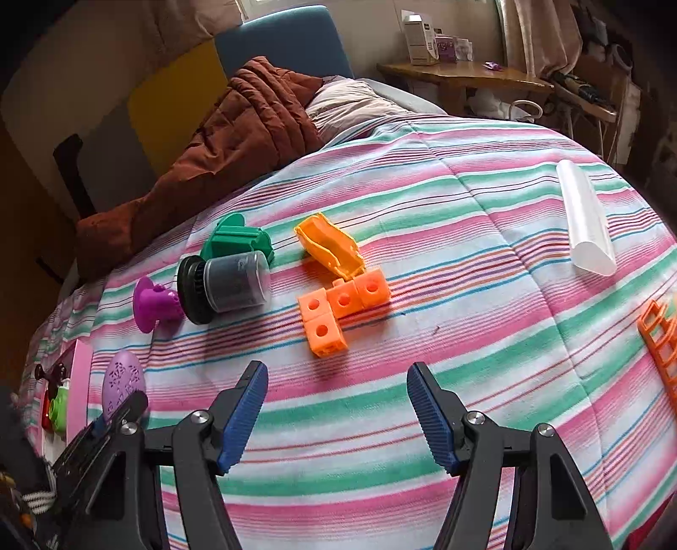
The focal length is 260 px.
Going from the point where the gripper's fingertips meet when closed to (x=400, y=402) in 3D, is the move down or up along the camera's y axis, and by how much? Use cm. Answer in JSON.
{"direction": "down", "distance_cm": 2.5}

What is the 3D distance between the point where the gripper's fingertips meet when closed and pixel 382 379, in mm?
35

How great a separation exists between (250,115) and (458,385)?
0.427 metres

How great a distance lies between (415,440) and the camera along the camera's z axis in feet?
0.400

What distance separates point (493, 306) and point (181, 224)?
390 mm

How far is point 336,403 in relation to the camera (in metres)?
0.146

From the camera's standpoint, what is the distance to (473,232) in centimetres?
19.1

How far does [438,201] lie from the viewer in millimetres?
220

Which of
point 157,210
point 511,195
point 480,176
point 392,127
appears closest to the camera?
point 511,195

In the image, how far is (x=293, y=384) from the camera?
16.0cm

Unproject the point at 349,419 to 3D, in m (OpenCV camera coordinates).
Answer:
(0.007, 0.072, 0.139)

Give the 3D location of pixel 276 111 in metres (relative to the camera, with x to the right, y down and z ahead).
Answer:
(-0.094, -0.286, 0.323)

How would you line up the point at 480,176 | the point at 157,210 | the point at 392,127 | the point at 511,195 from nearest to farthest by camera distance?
the point at 511,195
the point at 480,176
the point at 157,210
the point at 392,127

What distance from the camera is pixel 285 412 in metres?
0.150

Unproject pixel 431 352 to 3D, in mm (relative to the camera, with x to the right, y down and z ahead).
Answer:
(58, 35, 149)

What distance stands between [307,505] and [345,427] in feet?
0.179

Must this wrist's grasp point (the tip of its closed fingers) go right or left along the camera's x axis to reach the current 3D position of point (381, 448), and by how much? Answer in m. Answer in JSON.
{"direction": "right", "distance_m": 0.023}

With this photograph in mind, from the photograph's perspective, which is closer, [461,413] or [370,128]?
[461,413]

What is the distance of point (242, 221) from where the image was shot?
0.811ft

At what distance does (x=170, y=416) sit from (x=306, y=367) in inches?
4.93

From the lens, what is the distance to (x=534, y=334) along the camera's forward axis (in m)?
0.133

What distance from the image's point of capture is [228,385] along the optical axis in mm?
169

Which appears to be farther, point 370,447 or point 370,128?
point 370,128

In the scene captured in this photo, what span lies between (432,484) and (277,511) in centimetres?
9.0

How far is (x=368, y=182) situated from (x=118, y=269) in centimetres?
40.4

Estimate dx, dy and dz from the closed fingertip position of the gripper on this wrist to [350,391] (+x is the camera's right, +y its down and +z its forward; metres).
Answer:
(0.007, 0.021, 0.020)
